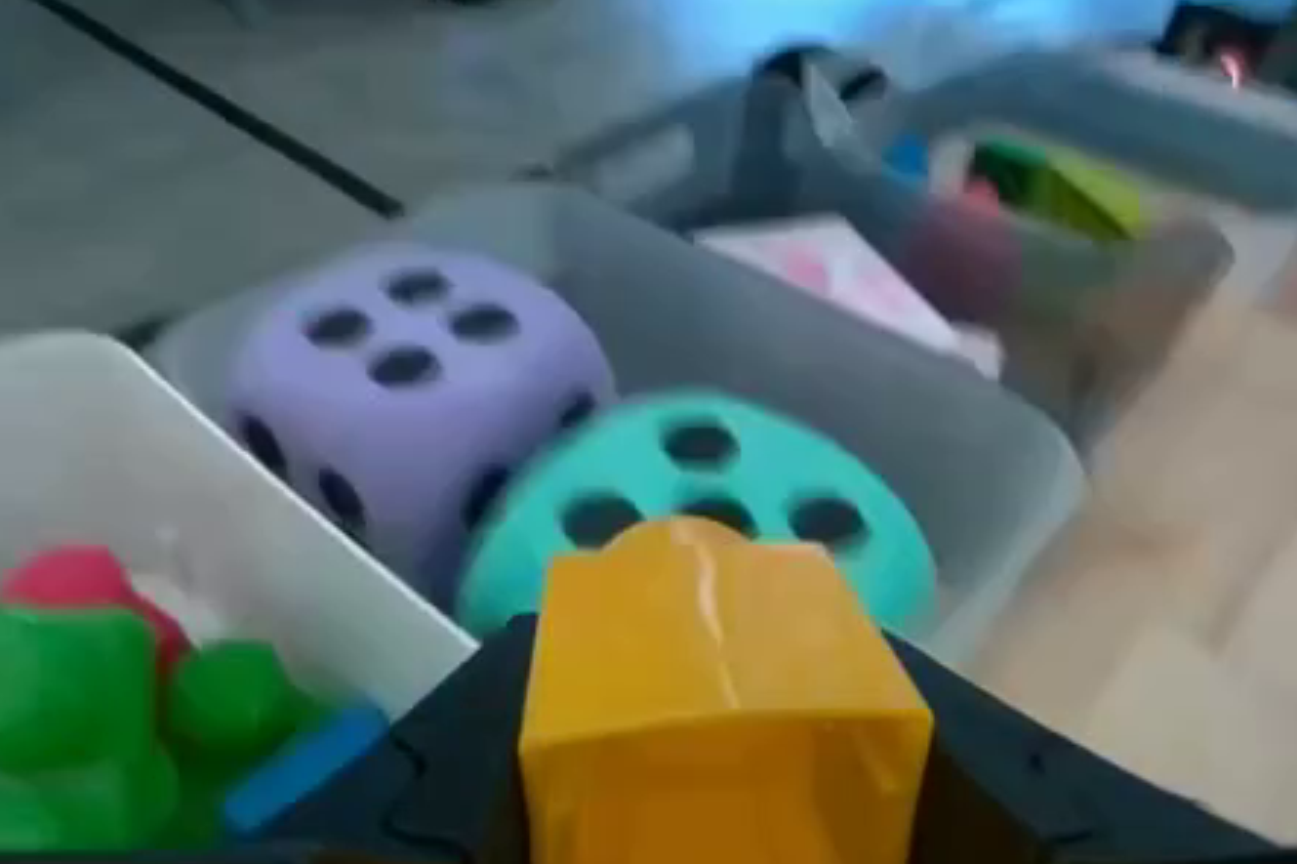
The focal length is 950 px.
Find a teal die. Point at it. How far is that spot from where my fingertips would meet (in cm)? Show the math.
Where the fingertips would meet: pixel (694, 660), depth ~ 11.0 cm
Teal die: pixel (680, 455), depth ~ 20.6 cm
Forward = object depth - fingertip depth = 20.6 - 11.0 = 9.6 cm
Right of the fingertips ~ 0.6 cm
Down from the fingertips ~ -2.7 cm
Straight-line distance = sqrt(forward**2 + right**2 + down**2) = sqrt(9.6**2 + 0.6**2 + (-2.7)**2) = 10.0 cm
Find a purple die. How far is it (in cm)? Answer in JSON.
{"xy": [420, 364], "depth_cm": 22.8}
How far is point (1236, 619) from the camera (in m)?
0.29
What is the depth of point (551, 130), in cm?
250.9
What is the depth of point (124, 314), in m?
1.81
